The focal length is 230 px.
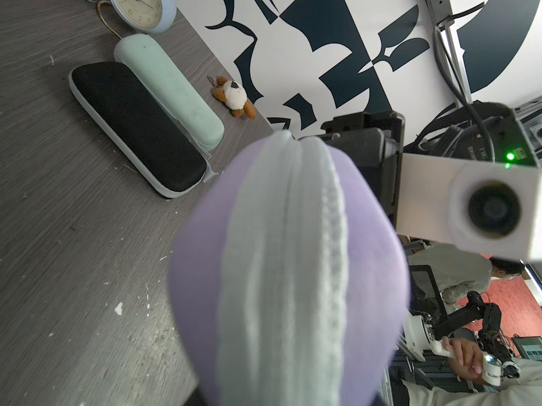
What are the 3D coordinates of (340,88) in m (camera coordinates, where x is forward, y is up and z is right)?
(0.614, 0.297, 0.193)

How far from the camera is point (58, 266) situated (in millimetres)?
216

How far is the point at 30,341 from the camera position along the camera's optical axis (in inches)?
7.47

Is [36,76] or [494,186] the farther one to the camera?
[36,76]

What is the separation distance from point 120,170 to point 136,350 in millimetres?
189

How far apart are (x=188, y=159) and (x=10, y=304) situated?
204 millimetres

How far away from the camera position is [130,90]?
28.6 centimetres

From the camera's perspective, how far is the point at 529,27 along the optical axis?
45.1 cm

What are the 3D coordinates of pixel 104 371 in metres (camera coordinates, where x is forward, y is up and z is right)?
(0.216, -0.143, -0.150)

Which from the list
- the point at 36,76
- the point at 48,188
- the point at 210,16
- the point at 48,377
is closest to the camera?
the point at 48,377

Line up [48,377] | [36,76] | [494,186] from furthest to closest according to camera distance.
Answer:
[36,76] → [48,377] → [494,186]

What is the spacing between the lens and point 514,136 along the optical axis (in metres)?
0.134

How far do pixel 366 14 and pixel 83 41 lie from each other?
542 millimetres

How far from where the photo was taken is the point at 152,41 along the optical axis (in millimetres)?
339

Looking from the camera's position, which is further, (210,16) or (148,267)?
(210,16)

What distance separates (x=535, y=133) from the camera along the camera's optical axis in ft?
1.770

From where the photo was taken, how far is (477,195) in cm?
9.0

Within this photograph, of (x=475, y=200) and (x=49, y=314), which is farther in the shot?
(x=49, y=314)

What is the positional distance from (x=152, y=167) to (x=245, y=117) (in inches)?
13.12

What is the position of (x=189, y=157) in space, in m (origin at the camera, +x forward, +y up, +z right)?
(0.321, 0.061, -0.114)

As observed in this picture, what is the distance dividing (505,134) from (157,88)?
37.6cm

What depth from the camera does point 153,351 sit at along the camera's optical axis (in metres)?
0.252

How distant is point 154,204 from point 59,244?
10.0 centimetres
